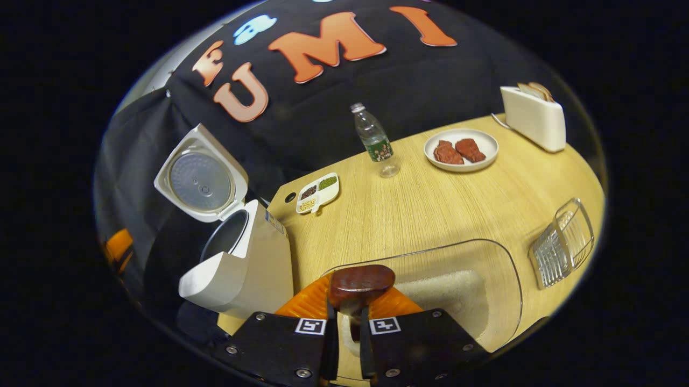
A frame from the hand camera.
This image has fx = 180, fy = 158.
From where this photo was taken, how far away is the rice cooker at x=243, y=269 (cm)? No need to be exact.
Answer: The distance from the camera to the rice cooker at x=243, y=269 is 20 cm.
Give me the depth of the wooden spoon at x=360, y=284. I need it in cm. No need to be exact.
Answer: The depth of the wooden spoon at x=360, y=284 is 8 cm.
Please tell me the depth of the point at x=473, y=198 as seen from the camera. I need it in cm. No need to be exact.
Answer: The depth of the point at x=473, y=198 is 27 cm.
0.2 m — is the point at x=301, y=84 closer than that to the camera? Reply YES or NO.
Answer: NO.
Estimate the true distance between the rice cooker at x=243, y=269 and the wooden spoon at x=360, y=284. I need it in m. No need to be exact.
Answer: The actual distance between the rice cooker at x=243, y=269 and the wooden spoon at x=360, y=284 is close to 0.21 m.
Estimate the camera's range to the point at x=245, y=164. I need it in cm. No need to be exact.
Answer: The distance from the camera to the point at x=245, y=164 is 90 cm.
